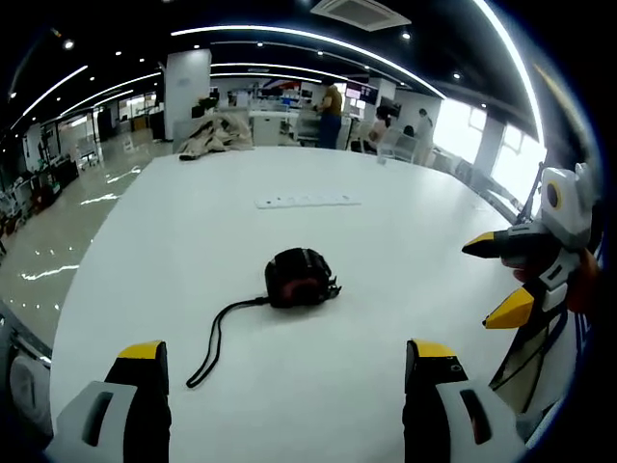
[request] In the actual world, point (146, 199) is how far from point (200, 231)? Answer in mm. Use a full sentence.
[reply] distance from point (146, 199) to point (200, 231) is roughly 278 millimetres
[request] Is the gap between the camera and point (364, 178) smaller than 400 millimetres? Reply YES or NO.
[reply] NO
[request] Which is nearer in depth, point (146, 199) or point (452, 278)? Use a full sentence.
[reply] Weighing point (146, 199) against point (452, 278) for camera distance, the nearer is point (452, 278).
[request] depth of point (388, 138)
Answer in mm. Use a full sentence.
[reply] The estimated depth of point (388, 138) from the camera is 2508 millimetres.
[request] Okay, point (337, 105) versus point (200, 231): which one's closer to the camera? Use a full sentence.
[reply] Weighing point (337, 105) against point (200, 231) for camera distance, the nearer is point (200, 231).
